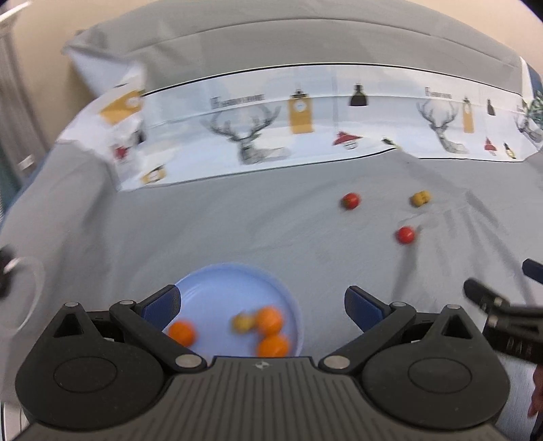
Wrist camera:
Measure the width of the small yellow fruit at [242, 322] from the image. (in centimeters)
3.1

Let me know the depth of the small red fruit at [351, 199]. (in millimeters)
442

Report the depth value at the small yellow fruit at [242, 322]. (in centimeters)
30.4

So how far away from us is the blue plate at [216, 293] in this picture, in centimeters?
34.2

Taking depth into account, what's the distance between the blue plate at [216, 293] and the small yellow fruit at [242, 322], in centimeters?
6.1

